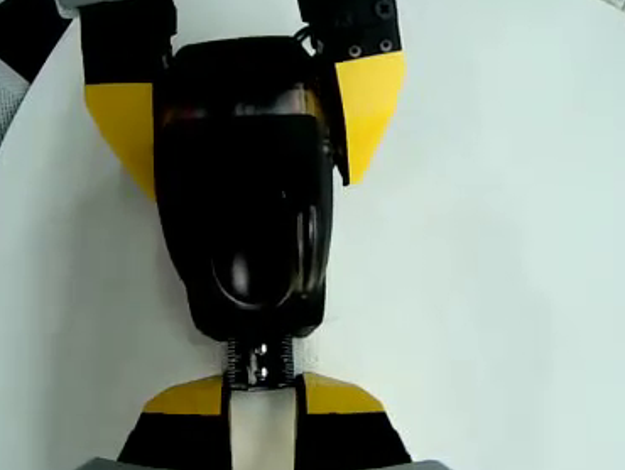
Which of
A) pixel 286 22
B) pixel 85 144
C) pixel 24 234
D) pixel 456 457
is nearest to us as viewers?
pixel 456 457

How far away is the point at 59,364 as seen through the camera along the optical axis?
12.1 cm

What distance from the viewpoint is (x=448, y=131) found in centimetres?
18.5

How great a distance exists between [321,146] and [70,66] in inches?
9.40

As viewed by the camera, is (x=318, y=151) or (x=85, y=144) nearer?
(x=318, y=151)

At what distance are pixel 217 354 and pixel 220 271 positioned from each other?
0.062 meters

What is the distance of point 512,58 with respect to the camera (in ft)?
0.741

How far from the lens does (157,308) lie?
0.136 metres

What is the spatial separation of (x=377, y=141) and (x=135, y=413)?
13.6 centimetres

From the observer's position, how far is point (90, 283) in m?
0.138

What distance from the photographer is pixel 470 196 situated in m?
0.168

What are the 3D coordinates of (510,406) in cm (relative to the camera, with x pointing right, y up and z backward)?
(8.9, -7.6, -12.7)

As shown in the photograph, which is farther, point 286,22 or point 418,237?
point 286,22

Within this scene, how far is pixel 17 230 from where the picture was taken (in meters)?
0.144

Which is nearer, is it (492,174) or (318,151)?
(318,151)

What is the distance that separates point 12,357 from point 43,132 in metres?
0.140

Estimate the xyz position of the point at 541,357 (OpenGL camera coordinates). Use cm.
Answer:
(10.9, -5.8, -13.6)

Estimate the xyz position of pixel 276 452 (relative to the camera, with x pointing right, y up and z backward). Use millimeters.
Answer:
(-11, -82, -117)

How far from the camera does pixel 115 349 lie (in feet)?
0.418

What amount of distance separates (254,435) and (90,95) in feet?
0.421

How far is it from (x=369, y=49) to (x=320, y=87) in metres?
0.018

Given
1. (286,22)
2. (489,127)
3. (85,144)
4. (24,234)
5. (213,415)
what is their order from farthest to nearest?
(286,22)
(489,127)
(85,144)
(24,234)
(213,415)

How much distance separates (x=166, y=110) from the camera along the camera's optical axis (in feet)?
0.262
